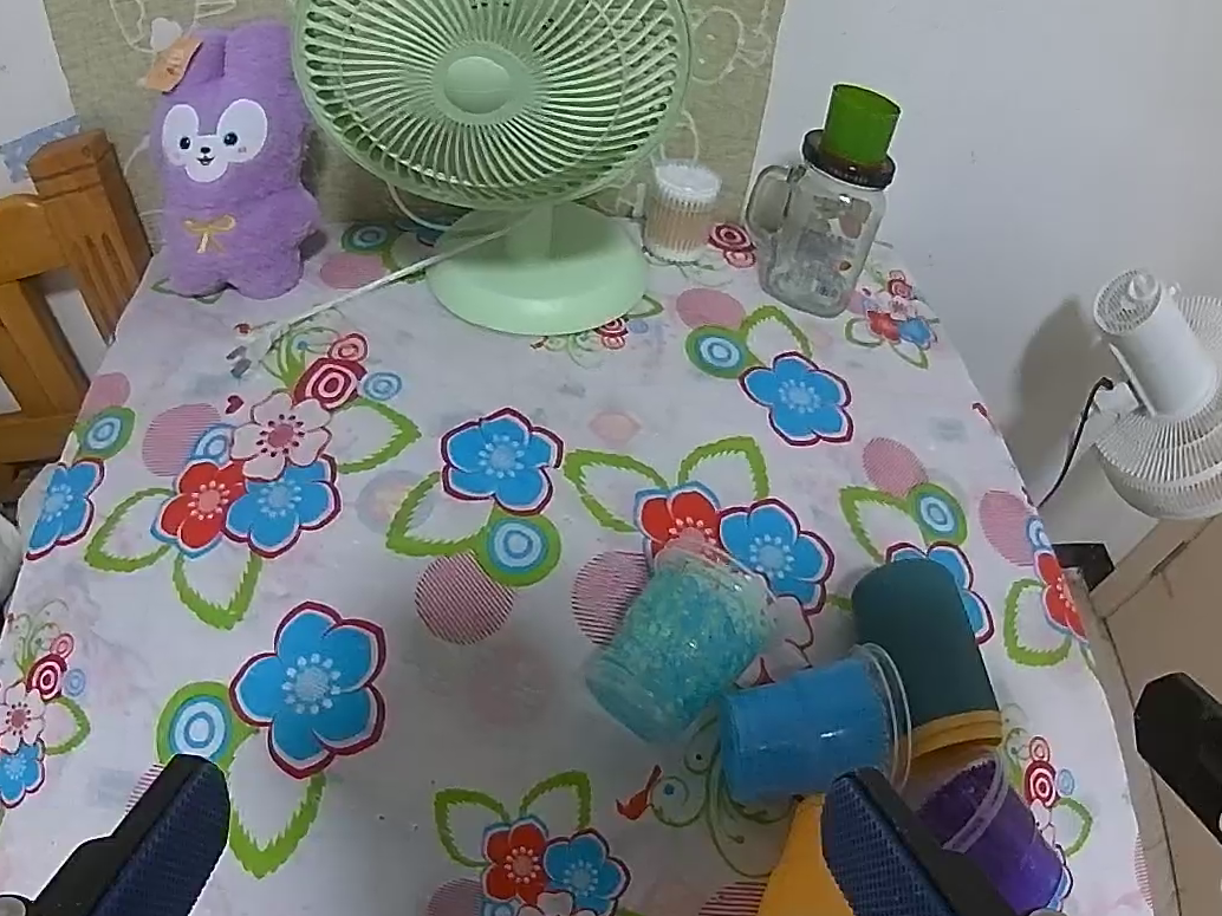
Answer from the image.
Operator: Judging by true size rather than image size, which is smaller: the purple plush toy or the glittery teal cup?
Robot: glittery teal cup
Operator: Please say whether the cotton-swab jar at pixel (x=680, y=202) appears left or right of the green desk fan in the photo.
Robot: right
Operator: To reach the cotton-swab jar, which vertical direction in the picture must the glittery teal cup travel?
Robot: up
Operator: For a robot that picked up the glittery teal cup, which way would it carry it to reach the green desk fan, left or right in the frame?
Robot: left
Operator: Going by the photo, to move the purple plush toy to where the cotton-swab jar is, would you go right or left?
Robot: right
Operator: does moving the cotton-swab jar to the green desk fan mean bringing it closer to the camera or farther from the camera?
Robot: closer
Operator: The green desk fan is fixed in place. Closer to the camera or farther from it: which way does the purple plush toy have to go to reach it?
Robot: closer
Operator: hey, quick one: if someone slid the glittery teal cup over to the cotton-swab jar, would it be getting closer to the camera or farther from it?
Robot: farther
